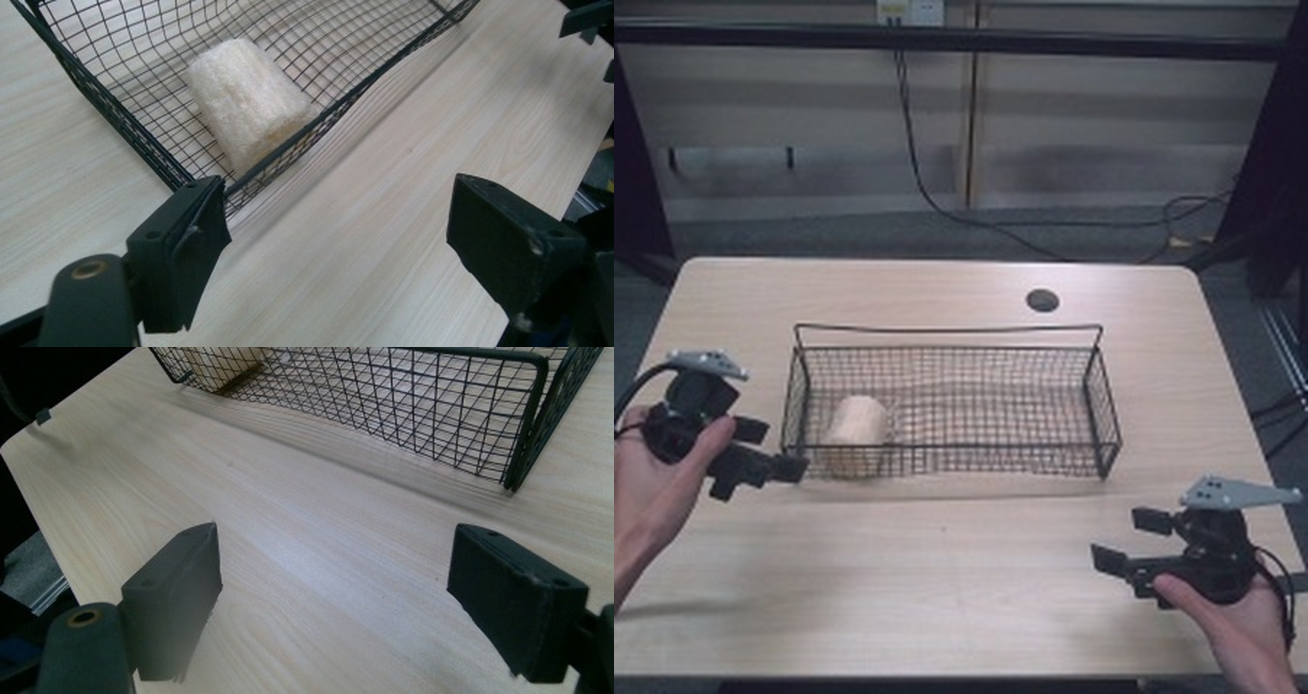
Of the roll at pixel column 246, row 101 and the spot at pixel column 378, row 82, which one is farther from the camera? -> spot at pixel column 378, row 82
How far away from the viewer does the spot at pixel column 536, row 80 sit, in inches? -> 14.6
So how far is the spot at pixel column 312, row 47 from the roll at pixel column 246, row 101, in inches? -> 5.4
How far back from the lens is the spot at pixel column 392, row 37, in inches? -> 13.2
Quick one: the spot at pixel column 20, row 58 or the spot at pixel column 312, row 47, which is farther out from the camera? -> spot at pixel column 312, row 47
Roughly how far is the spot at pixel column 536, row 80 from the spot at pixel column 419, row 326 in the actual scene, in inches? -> 12.9
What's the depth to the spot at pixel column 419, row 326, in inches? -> 8.9
